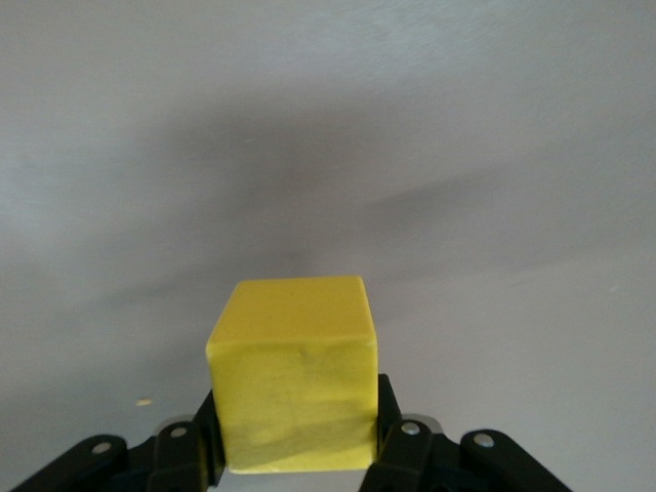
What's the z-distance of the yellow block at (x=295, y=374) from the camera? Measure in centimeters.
11.6

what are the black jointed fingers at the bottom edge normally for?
They're for gripping and holding objects.

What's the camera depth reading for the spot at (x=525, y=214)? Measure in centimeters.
21.5

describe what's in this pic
A yellow block sits between the black fingers of a gripper, over a plain grey surface with soft shadows and a small yellow fleck on it.

